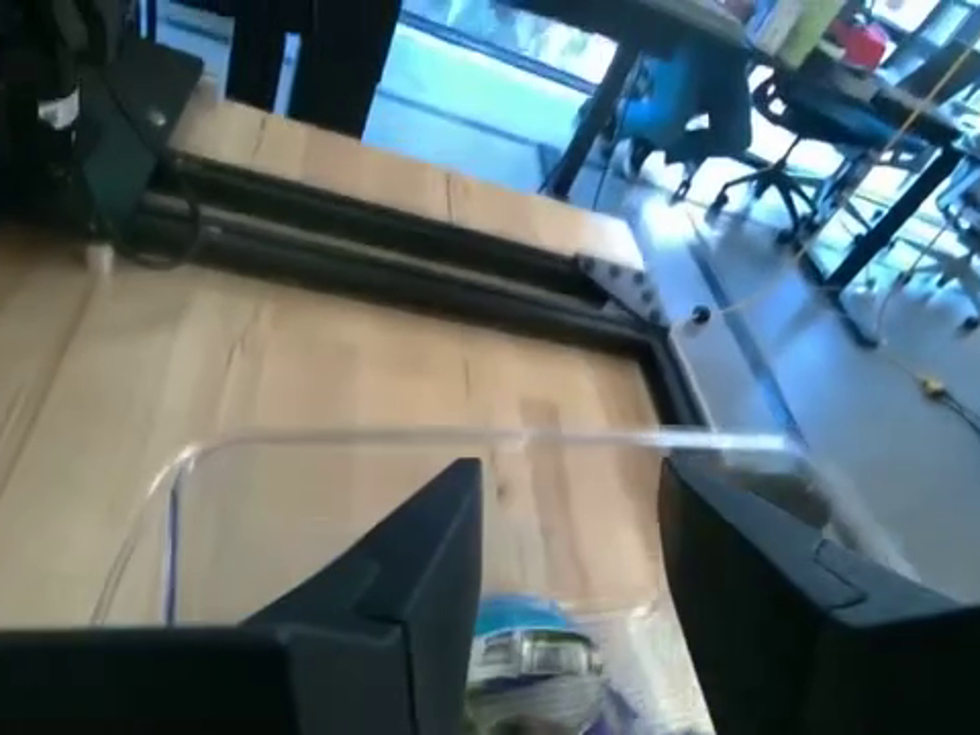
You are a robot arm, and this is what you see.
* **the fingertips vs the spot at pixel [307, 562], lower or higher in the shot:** higher
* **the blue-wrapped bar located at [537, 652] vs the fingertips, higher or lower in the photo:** lower
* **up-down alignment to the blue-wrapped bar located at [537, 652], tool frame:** down: 12.5 cm
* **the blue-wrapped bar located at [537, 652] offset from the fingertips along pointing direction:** 9.4 cm
